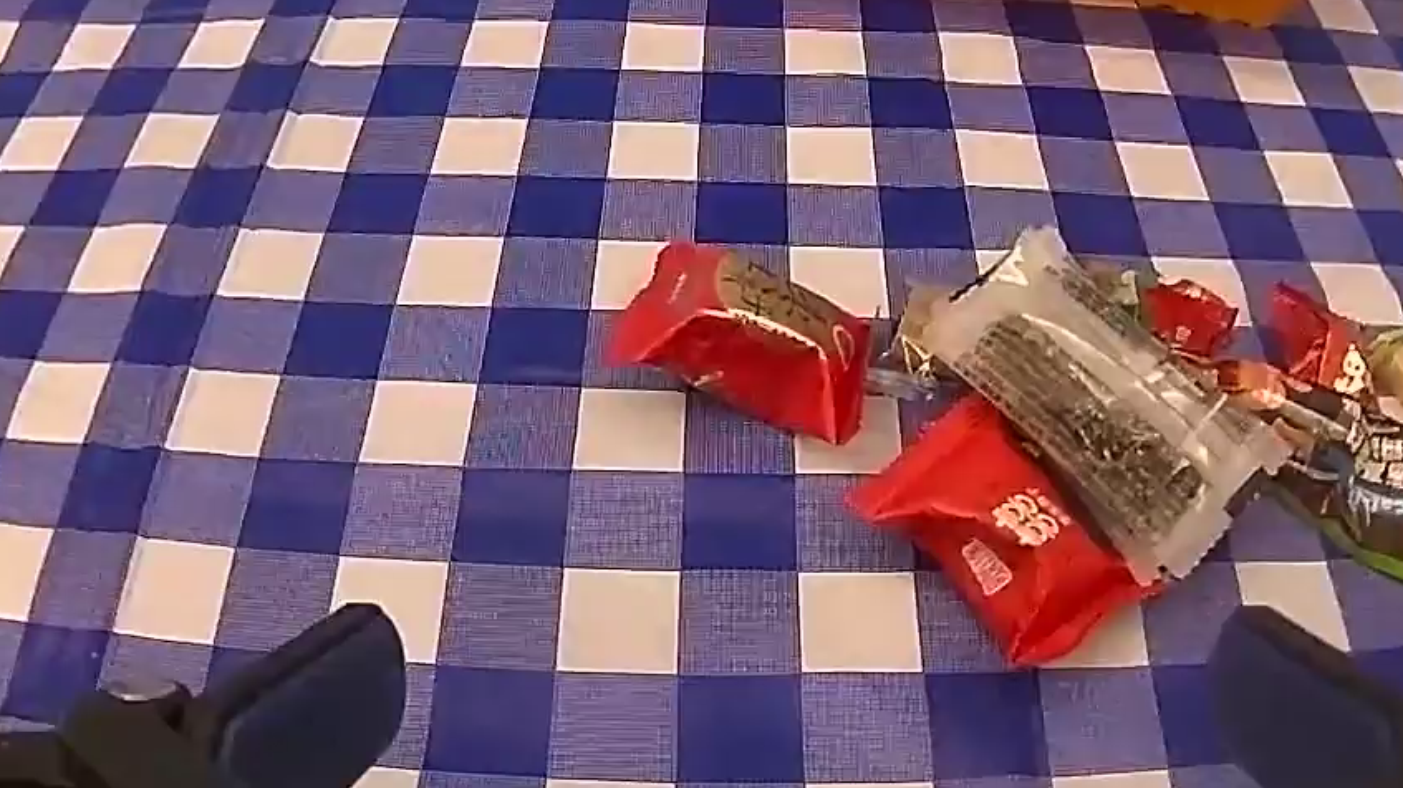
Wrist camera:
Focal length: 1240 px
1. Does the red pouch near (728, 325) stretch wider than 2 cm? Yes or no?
yes
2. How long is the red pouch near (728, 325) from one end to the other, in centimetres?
Roughly 6.1 cm at its longest.
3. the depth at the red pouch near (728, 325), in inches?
11.9 in.
